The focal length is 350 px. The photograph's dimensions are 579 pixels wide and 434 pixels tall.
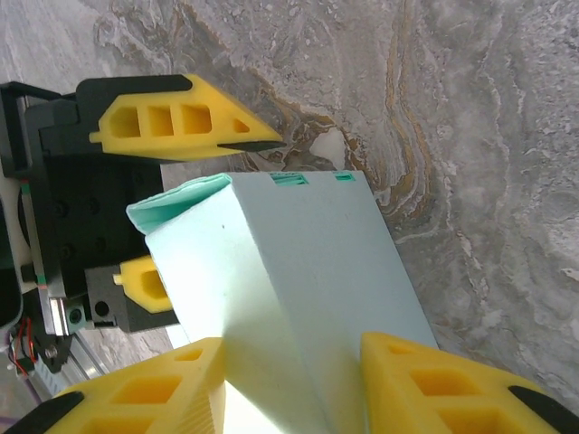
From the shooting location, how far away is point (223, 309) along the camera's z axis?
9.1 cm

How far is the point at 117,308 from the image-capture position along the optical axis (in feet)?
0.420

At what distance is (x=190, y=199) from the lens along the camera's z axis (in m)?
0.097

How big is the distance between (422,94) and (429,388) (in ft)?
0.397

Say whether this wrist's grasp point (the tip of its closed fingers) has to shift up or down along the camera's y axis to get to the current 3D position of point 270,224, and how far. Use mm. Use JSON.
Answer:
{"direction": "up", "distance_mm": 34}

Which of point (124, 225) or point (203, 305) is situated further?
point (124, 225)

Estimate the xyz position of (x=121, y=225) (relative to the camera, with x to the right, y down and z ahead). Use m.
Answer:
(-0.075, 0.004, 0.155)

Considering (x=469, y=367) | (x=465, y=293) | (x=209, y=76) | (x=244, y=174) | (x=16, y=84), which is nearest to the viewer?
(x=469, y=367)

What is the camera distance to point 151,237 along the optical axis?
10.0 cm

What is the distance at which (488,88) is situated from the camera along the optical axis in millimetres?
137

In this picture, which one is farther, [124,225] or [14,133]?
[124,225]

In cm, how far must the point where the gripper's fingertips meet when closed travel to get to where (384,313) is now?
4.6

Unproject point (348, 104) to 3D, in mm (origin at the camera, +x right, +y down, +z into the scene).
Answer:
(28, -54, 169)

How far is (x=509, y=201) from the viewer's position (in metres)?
0.138

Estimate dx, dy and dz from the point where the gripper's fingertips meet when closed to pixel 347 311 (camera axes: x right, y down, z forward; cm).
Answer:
(1.6, -0.8, 1.1)

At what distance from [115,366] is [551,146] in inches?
14.40

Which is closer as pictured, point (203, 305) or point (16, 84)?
point (203, 305)

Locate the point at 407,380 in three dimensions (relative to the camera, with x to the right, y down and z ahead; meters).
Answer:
(0.022, 0.031, 0.066)

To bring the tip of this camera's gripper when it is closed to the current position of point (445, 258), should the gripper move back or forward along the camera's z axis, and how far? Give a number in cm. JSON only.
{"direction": "forward", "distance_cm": 6.1}

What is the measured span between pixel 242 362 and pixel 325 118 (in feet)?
0.413

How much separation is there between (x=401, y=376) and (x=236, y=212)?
0.050 metres

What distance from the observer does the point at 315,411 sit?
0.080 m

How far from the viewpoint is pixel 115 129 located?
12.6 cm

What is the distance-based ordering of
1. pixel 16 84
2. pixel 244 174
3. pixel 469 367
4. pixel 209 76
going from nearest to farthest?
pixel 469 367, pixel 244 174, pixel 16 84, pixel 209 76

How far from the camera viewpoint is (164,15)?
22.8 cm

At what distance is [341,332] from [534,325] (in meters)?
0.094

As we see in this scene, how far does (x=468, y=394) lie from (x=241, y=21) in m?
0.203
